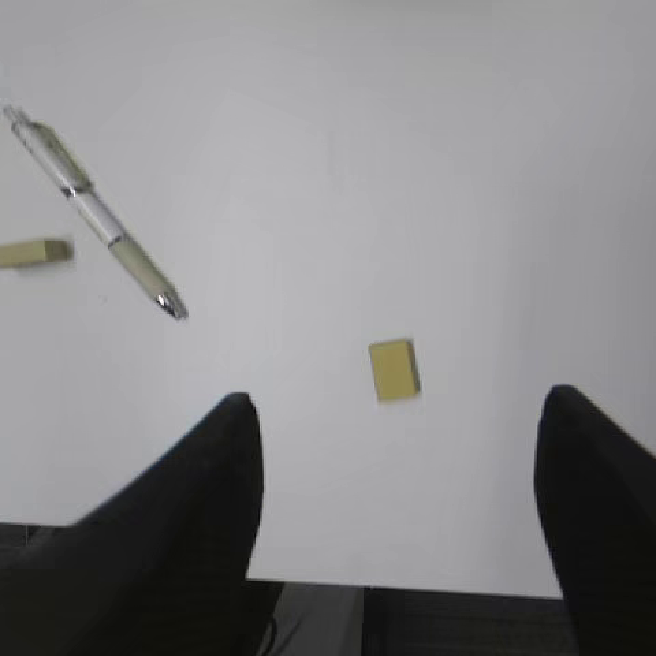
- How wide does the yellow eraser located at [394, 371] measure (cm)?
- Maybe 2.5 centimetres.
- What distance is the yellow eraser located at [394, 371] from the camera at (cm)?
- Roughly 36.0 centimetres.
